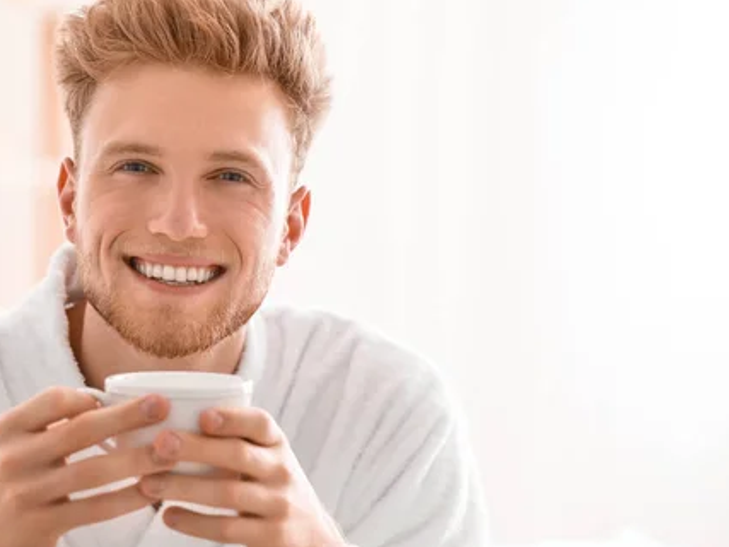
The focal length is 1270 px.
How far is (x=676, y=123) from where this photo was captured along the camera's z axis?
132 inches

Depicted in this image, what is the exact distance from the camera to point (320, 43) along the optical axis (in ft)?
5.53

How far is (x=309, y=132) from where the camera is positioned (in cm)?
172

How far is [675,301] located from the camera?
10.9 ft

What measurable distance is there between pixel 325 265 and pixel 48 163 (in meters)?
0.93

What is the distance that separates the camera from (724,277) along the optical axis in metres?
3.15

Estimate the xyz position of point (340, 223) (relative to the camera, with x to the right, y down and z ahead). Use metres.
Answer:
(-0.07, -0.15, 3.89)

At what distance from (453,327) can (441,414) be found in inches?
83.7

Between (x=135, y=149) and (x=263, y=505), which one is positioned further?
(x=135, y=149)

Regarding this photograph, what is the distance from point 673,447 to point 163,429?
248cm

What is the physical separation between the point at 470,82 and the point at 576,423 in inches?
41.6

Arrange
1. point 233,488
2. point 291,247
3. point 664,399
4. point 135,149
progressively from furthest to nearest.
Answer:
point 664,399 → point 291,247 → point 135,149 → point 233,488

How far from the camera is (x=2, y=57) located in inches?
157

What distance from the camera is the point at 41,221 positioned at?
11.2ft

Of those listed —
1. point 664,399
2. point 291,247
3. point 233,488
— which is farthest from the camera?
point 664,399

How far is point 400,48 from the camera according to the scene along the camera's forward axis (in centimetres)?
389

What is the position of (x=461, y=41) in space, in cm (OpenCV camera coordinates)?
(29, -70, 384)

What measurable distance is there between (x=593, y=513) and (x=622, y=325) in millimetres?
555

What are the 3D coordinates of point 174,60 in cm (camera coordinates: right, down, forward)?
(-23, -26, 153)

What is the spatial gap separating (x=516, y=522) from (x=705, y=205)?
44.1 inches

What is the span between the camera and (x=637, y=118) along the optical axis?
3.47 meters

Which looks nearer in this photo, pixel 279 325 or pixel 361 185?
pixel 279 325
